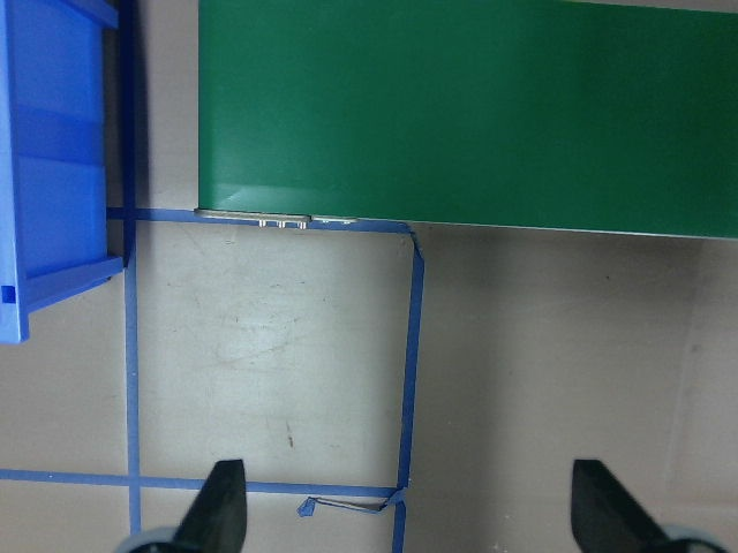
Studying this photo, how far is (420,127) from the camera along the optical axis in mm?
365

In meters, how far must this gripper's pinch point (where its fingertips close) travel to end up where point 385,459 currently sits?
0.335

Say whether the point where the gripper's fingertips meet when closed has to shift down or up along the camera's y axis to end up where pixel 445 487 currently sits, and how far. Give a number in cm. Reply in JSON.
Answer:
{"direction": "down", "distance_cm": 13.2}

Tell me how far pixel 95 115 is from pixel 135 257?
4.51 inches

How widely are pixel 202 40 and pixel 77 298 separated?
0.796 feet

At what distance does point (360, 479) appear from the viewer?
48.2 cm

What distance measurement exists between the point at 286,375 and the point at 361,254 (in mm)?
124

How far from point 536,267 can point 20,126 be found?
1.253 ft

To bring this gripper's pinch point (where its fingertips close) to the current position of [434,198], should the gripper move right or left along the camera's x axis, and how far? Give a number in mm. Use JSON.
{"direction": "right", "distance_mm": 31}

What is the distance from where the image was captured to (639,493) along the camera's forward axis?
0.487 metres

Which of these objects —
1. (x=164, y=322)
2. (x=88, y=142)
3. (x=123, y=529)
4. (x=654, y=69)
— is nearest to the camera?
(x=654, y=69)

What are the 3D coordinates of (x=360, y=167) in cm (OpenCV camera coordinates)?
(-0.8, -7.7, 36.9)

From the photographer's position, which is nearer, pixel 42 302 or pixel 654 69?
pixel 42 302

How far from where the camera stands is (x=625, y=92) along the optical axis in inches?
14.35

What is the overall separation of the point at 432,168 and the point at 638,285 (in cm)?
21.9

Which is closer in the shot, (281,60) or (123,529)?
(281,60)

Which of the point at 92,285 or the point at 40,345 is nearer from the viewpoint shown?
the point at 92,285

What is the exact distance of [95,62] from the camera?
403 millimetres

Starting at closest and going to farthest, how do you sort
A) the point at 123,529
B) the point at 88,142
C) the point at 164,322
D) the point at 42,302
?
the point at 42,302, the point at 88,142, the point at 164,322, the point at 123,529

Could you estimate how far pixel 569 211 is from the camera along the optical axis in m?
0.375

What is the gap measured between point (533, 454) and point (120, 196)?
1.374 ft

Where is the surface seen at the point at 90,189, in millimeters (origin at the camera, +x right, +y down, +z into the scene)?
(-215, -68, 408)

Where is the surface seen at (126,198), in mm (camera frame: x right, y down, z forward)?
(-201, -66, 437)

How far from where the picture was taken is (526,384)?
469mm

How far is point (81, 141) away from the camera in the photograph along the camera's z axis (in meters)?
0.391

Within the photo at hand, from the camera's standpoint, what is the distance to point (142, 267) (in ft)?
1.469

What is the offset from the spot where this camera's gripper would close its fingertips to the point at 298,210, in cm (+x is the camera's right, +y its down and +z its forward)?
(-6.4, -10.5, 21.2)
